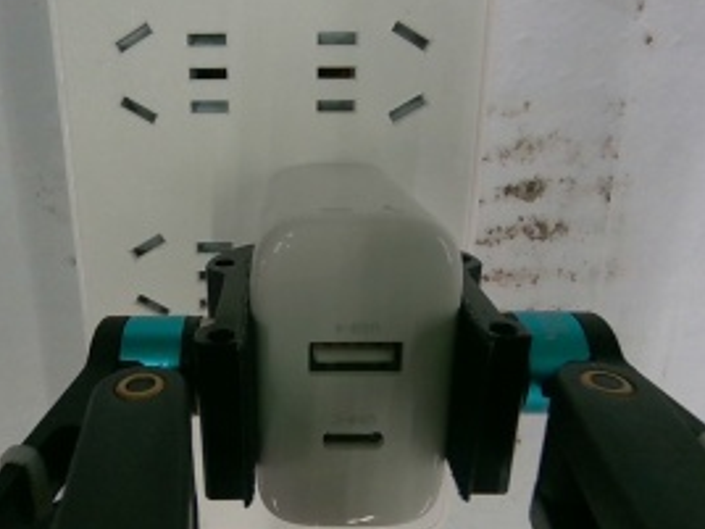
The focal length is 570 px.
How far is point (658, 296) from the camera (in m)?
0.15
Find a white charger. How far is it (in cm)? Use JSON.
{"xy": [359, 277], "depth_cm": 8.2}
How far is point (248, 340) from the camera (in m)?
0.08
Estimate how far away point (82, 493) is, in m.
0.05
